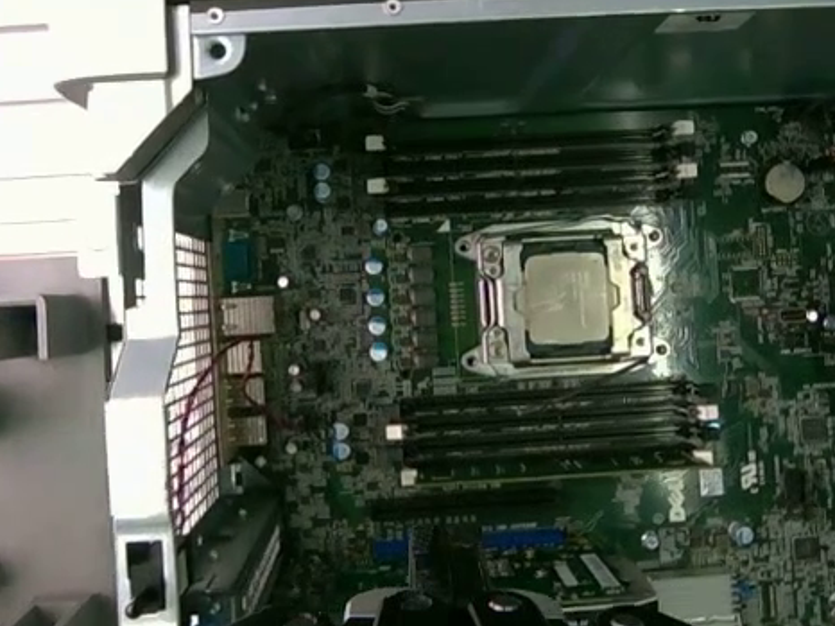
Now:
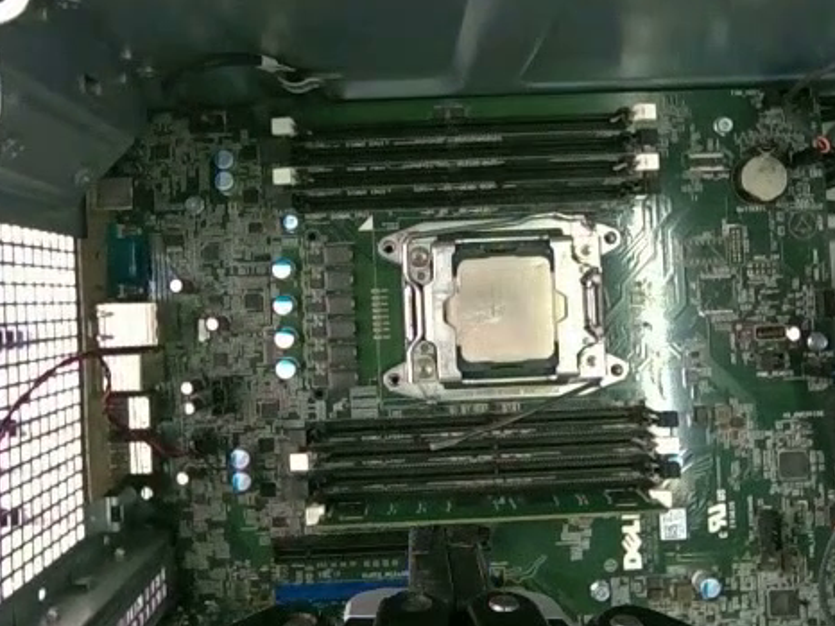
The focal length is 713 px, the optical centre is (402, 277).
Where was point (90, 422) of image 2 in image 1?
[219, 399]
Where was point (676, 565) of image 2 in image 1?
[714, 518]
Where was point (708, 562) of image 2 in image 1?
[741, 514]
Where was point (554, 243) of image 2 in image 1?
[607, 241]
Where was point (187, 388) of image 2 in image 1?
[294, 370]
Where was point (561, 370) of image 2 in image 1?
[615, 350]
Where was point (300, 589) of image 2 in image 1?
[392, 544]
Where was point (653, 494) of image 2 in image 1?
[696, 454]
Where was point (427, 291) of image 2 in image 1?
[498, 284]
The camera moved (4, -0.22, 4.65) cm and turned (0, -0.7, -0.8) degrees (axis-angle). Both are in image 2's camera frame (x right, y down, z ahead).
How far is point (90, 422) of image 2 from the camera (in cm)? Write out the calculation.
Match in image 1: (219, 399)
Lens distortion: small
Corrected for the turn = (219, 399) rotated by (0, 0.7, 0.8) degrees = (227, 396)
Shift in x = 227 - 90 = 137 px
Pixels from centre = 227 - 402 = -175 px
Depth = (focal length · move right - pixels from centre · move ahead) / shift = (713 · 4 - (-175) · 4.65) / 137 = (2852 - (-813.75)) / 137 = 3665.75 / 137 = 26.8 cm
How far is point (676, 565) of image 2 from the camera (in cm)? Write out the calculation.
Match in image 1: (714, 518)
Lens distortion: small
Corrected for the turn = (714, 518) rotated by (0, 0.7, 0.8) degrees = (721, 524)
Shift in x = 721 - 676 = 45 px
Pixels from centre = 721 - 402 = 319 px
Depth = (focal length · move right - pixels from centre · move ahead) / shift = (713 · 4 - 319 · 4.65) / 45 = (2852 - 1483.35) / 45 = 1368.65 / 45 = 30.4 cm
